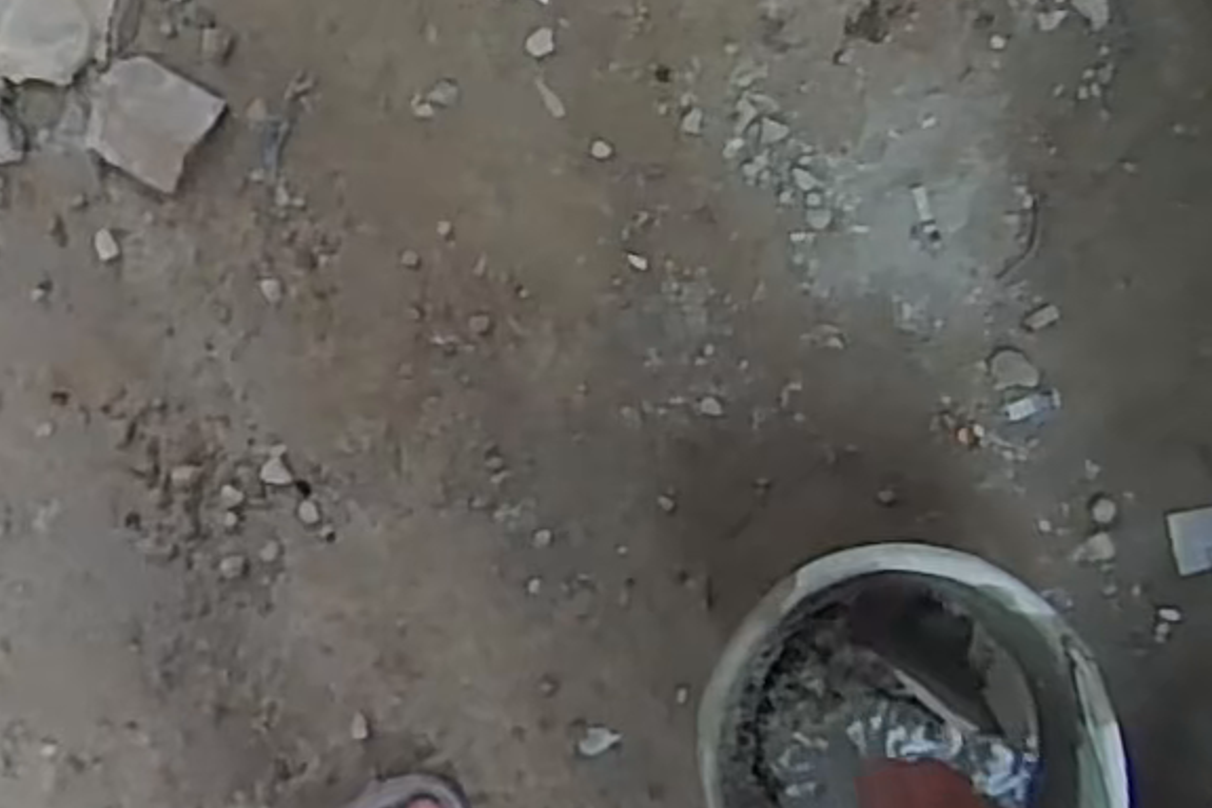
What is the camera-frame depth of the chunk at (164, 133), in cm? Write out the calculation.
Edge pixels: (92, 87), (196, 152)
Actual size across the view ≈ 8.9 cm
Size in pixels = √((196 − 92)² + (152 − 87)²) = 123 px
Focal length ≈ 1310 px
Depth = focal length × actual size ÷ size in pixels = 1310 × 8.9 ÷ 123 = 94.8 cm
